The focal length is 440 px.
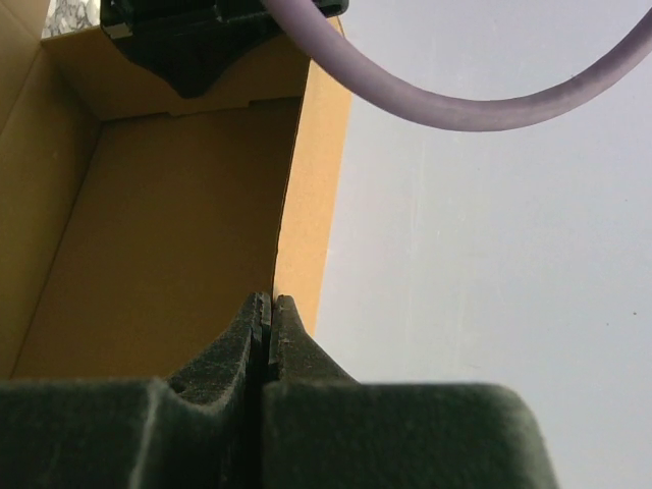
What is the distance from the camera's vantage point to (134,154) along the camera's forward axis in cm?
26.9

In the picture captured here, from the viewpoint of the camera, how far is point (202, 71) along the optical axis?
0.710 feet

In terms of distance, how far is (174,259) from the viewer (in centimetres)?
23.2

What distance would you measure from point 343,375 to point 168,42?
6.75 inches

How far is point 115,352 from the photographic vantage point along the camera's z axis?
222 millimetres

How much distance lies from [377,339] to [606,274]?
0.953ft

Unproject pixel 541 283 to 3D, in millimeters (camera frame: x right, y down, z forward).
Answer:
(268, 49, 575)

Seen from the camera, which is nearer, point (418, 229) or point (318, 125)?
point (318, 125)

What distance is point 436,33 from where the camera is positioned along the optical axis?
24.07 inches

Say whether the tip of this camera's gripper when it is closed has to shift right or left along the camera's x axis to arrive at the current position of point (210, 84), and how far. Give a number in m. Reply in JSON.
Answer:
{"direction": "left", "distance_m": 0.043}

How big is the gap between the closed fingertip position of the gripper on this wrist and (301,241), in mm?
35

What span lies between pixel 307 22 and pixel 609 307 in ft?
1.936

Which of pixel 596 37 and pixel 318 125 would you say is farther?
pixel 596 37

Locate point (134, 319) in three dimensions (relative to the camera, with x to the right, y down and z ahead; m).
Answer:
(-0.102, 0.040, 0.227)

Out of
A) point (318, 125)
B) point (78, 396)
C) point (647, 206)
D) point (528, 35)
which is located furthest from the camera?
point (528, 35)

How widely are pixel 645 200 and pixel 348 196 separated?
355 mm

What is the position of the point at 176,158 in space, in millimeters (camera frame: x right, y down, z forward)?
(-89, -51, 256)

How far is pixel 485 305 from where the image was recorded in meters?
0.593

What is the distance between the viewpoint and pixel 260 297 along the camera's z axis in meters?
0.133

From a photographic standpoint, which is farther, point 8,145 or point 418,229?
point 418,229

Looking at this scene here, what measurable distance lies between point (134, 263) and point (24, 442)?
22.8 cm

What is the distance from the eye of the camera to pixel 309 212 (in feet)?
0.600

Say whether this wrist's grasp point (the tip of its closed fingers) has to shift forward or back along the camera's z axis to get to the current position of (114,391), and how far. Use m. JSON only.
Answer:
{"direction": "back", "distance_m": 0.116}

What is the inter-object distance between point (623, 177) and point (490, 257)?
0.581ft

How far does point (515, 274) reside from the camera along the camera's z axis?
1.912 feet

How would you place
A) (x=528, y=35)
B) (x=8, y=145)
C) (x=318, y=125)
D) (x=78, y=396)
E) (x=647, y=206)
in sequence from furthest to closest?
(x=528, y=35)
(x=647, y=206)
(x=8, y=145)
(x=318, y=125)
(x=78, y=396)

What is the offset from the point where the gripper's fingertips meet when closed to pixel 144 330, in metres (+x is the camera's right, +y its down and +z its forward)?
(-0.077, 0.025, 0.074)
